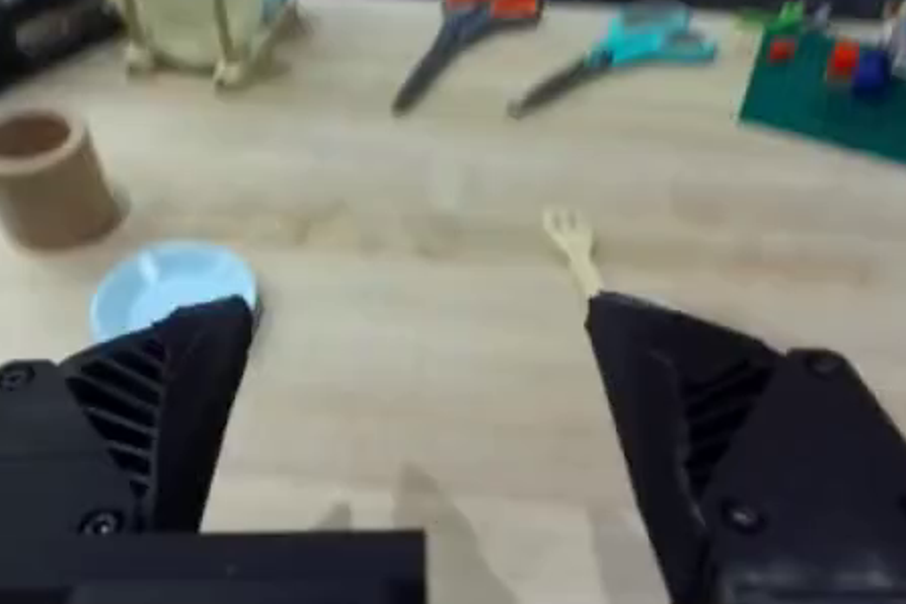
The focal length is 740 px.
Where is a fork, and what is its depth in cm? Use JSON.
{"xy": [568, 248], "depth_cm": 41.1}
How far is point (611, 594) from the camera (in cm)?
28.8
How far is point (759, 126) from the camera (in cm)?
51.1
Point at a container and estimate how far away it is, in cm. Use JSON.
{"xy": [47, 173], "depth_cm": 36.8}
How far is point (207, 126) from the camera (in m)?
0.48
